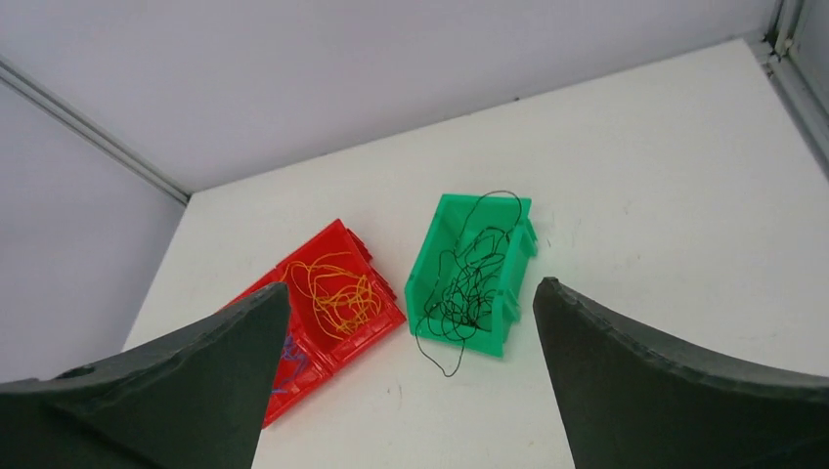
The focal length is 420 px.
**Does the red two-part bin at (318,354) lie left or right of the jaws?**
Left.

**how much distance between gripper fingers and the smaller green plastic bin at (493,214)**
About 408 mm.

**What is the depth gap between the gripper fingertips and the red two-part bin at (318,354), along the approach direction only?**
About 147 mm.

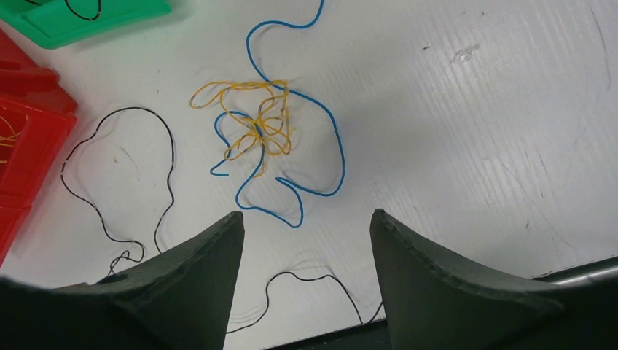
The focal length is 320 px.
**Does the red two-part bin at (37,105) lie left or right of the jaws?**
Left.

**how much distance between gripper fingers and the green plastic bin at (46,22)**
About 242 mm.

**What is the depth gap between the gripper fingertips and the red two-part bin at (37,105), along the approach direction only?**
About 120 mm.

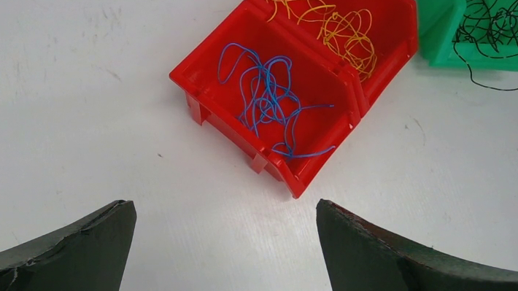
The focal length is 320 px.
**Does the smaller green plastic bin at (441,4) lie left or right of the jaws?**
Right.

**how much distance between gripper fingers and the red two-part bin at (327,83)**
About 237 mm.

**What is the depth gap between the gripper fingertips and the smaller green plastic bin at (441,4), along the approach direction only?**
About 312 mm.

